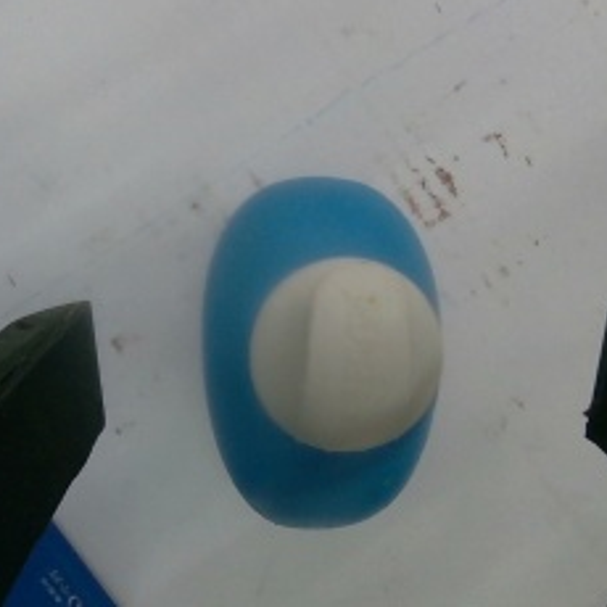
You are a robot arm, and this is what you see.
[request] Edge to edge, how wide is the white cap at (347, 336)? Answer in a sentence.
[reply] That'd be about 0.031 m.
